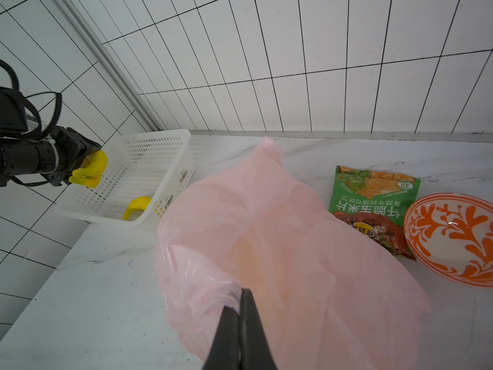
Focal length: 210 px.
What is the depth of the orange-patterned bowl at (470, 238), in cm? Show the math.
Real size: about 10.4 cm
Edges: (458, 281), (482, 200)
Size in the image = sqrt((482 - 458)^2 + (281 - 200)^2) = 84 px
Depth = focal length * real size / size in the image = 210 * 10.4 / 84 = 26.0 cm
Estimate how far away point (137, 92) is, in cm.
74.1
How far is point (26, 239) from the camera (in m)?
0.557
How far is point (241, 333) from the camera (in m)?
0.069
